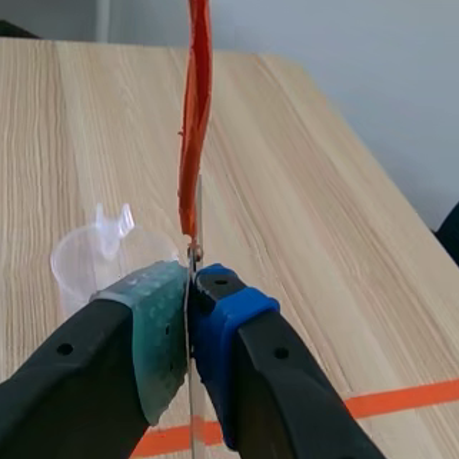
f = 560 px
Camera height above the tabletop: 38.9 centimetres
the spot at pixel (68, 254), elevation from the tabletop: 8.0 centimetres
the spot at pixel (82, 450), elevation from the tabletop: 30.6 centimetres
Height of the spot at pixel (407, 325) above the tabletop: 0.0 centimetres
